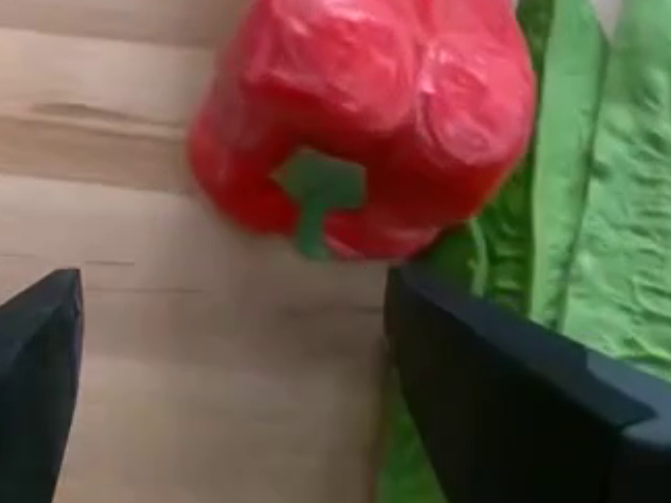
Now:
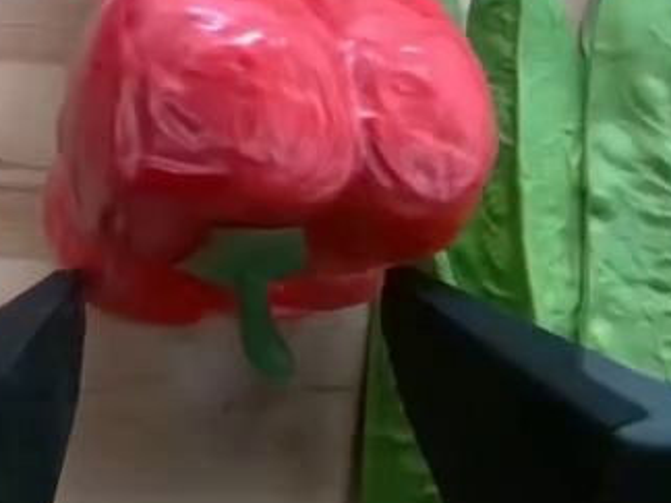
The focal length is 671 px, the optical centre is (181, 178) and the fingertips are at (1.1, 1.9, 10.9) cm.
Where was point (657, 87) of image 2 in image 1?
[660, 78]
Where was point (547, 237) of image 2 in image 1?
[553, 191]
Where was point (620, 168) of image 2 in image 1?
[621, 140]
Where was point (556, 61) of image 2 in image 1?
[581, 56]
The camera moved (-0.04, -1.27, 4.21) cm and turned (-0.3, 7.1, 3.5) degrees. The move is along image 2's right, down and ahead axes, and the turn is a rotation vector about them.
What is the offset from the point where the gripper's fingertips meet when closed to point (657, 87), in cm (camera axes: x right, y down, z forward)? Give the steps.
Same point in image 1: (660, 78)
Lens distortion: small
With the camera's turn undone = (660, 78) rotated by (0.3, -7.1, -3.5) degrees = (538, 57)
Disparity in x = 538 − 657 = -119 px
Pixels from centre = 538 − 181 = 357 px
Depth = (focal length × move right − pixels from centre × move ahead) / disparity = (671 × (-0.04) − 357 × 4.21) / (-119) = (-26.84 − 1502.97) / (-119) = -1529.81 / (-119) = 12.9 cm
Right of the camera ≈ 9.3 cm
Down from the camera ≈ -1.8 cm
Offset = (right, down, depth) − fingertips = (9.3, -1.8, 12.9) − (1.1, 1.9, 10.9) = (8.2, -3.7, 2.0) cm
Between the fingers? no
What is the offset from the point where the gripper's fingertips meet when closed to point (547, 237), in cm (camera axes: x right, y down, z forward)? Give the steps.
Same point in image 1: (553, 191)
Lens distortion: small
With the camera's turn undone = (553, 191) rotated by (0.3, -7.1, -3.5) degrees = (451, 168)
Disparity in x = 451 − 547 = -96 px
Pixels from centre = 451 − 181 = 270 px
Depth = (focal length × move right − pixels from centre × move ahead) / disparity = (671 × (-0.04) − 270 × 4.21) / (-96) = (-26.84 − 1136.7) / (-96) = -1163.54 / (-96) = 12.1 cm
Right of the camera = (x − centre x) × depth / focal length = (547 − 181) × 12.1 / 671 = 6.6 cm
Down from the camera = (y − centre y) × depth / focal length = (237 − 178) × 12.1 / 671 = 1.1 cm
Offset = (right, down, depth) − fingertips = (6.6, 1.1, 12.1) − (1.1, 1.9, 10.9) = (5.5, -0.8, 1.2) cm
Between the fingers? no
